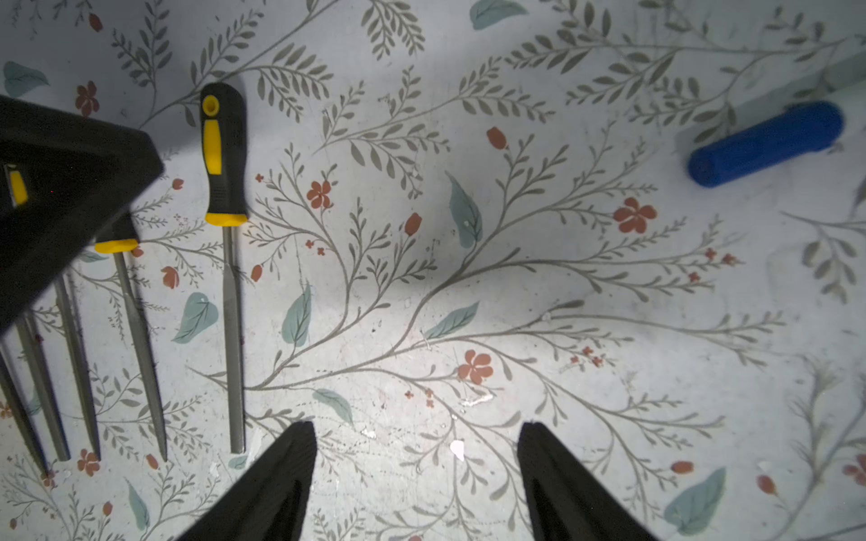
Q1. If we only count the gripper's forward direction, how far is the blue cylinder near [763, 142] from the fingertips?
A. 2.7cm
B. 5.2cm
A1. B. 5.2cm

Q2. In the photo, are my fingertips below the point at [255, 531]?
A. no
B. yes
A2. A. no

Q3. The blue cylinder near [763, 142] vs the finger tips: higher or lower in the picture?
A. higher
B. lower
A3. A. higher

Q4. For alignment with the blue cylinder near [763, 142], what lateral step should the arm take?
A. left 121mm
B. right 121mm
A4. B. right 121mm

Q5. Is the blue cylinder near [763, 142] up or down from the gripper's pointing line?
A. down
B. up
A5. B. up

